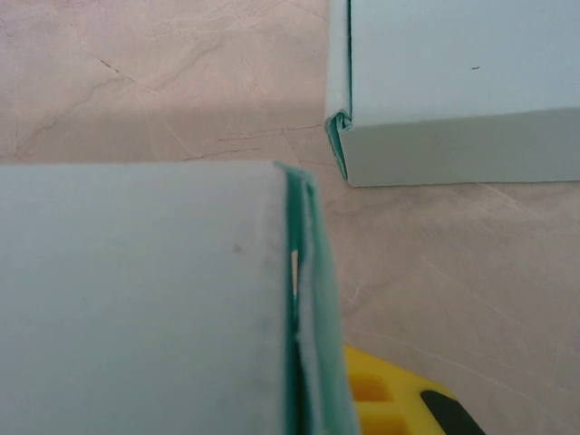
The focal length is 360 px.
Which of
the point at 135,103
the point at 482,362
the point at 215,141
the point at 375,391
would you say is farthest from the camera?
the point at 135,103

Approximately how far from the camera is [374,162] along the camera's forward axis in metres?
0.115

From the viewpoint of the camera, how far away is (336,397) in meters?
0.072

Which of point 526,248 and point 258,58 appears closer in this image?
point 526,248

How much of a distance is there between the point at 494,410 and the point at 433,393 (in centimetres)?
5.9

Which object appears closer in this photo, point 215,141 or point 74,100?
point 215,141

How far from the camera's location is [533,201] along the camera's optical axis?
117 mm

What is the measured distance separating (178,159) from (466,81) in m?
0.118

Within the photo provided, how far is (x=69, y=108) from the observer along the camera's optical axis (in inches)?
7.50

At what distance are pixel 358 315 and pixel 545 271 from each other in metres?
0.060

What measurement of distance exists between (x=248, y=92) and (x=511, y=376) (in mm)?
146

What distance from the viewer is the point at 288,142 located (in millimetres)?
149

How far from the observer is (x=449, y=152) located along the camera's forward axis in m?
0.105

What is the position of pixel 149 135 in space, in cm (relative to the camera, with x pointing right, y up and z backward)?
(-6.5, 4.0, -16.9)

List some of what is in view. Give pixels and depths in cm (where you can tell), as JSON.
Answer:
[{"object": "doubled wall", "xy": [313, 300]}, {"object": "folded wall", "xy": [453, 82], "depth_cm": 9.4}]

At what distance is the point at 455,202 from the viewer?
12.4 cm

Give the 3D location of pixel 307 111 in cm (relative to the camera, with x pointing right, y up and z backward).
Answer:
(0.9, 4.5, -15.1)

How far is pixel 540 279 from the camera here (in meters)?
0.110
